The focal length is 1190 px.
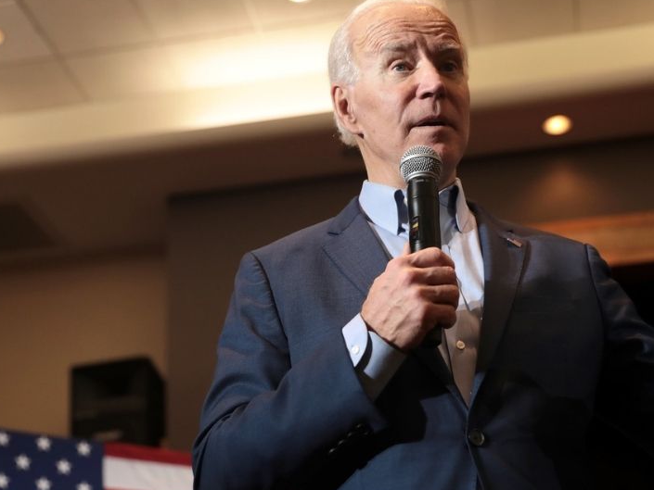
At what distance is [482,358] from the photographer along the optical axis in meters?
1.46

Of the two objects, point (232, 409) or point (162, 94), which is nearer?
point (232, 409)

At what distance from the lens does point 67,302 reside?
6.92 meters

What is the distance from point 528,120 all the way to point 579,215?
55 centimetres

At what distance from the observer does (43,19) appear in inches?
206

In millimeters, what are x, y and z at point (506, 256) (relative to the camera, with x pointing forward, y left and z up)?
(1628, -247, -15)

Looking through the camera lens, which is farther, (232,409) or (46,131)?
(46,131)

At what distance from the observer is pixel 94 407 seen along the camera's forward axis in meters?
5.77

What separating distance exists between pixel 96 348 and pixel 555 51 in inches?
121

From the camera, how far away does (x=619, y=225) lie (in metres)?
5.68

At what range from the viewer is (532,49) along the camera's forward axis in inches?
219

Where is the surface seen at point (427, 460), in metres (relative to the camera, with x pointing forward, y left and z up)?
(1.37, -0.12, -0.25)

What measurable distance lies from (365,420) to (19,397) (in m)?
5.65

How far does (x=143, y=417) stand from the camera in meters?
5.65

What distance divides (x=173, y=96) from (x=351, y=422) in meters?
4.60

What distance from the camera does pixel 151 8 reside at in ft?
17.0

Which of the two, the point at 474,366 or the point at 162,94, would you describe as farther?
the point at 162,94

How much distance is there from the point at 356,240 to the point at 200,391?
4.22 metres

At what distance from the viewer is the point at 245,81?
18.7ft

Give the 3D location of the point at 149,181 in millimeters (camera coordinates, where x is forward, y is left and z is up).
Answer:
(6070, 897, 324)

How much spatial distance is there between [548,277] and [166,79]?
14.1ft
